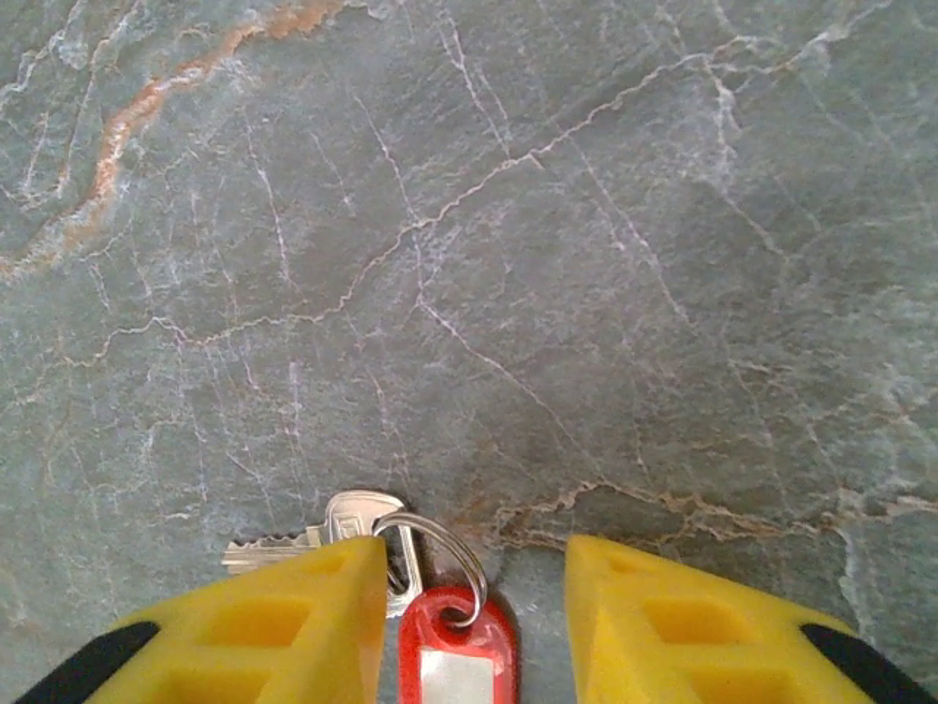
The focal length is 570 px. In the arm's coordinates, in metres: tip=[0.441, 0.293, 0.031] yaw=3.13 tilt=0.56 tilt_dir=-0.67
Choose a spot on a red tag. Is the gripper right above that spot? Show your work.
Red tag: pixel (450, 666)
Spot straight below the gripper: (495, 544)
Error right in the image ≈ -0.009 m
Error up in the image ≈ -0.025 m
Image right, in the arm's axes = (cos(yaw), sin(yaw)) = (cos(3.13), sin(3.13)) = (-1.000, 0.012)
Image up, in the arm's axes = (-sin(yaw), cos(yaw)) = (-0.012, -1.000)
Move = error right * image right + error up * image up = -0.009 * (-1.000, 0.012) + (-0.025) * (-0.012, -1.000) = (0.009, 0.025) m
New position = tip + move = (0.441, 0.293) + (0.009, 0.025) = (0.450, 0.318) m
Length of the move = sqrt(0.009^2 + 0.025^2) = 0.027 m
Lined up (within 0.02 m)? 0.027 >= 0.02, so no
